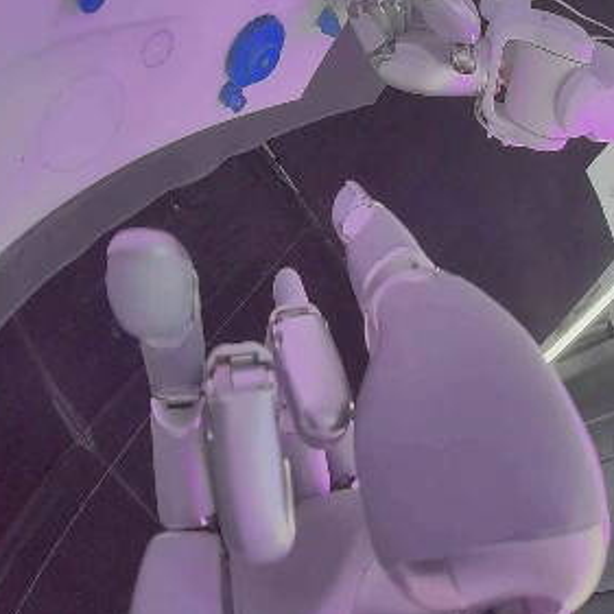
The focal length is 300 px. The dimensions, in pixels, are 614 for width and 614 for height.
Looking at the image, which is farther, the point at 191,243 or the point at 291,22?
the point at 191,243

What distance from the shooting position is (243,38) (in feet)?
0.691

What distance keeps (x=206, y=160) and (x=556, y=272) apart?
1.215 metres

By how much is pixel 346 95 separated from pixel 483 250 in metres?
0.718

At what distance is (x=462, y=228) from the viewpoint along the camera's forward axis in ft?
3.061

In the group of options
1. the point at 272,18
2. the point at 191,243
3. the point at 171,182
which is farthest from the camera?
the point at 191,243

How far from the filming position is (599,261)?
79.7 cm

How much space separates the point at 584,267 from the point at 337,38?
47.04 inches

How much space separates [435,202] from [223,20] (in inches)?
35.82

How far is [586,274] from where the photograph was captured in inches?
32.74

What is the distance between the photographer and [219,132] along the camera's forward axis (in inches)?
12.37

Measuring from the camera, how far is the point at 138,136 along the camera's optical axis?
0.213 metres

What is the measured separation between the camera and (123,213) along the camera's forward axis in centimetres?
26.9

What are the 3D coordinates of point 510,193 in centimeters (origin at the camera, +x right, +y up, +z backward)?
(70.5, 33.7, -84.8)

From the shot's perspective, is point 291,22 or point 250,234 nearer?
point 291,22

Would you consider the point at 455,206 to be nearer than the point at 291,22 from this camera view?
No

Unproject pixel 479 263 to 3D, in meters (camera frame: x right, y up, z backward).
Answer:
(0.629, 0.134, -0.954)

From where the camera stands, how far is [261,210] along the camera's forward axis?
0.881 meters

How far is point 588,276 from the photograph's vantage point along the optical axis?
83.1 centimetres

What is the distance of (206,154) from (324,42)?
7.17 inches

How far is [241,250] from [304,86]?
1.655 ft

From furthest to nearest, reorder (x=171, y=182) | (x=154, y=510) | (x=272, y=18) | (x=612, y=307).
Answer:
(x=612, y=307) → (x=154, y=510) → (x=171, y=182) → (x=272, y=18)

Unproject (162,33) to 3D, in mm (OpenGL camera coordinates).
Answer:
(-103, 140, -157)
